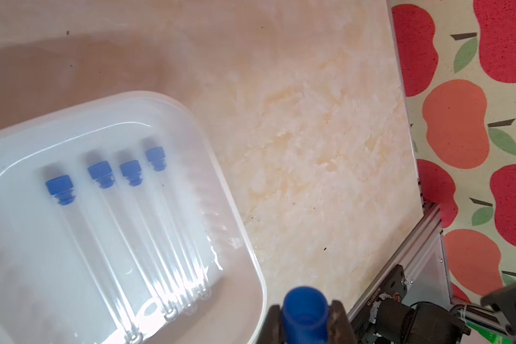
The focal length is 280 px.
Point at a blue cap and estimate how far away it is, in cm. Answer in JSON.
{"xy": [304, 302], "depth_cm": 8.9}
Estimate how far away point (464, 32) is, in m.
0.542
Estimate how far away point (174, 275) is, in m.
0.289
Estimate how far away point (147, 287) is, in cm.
27.3
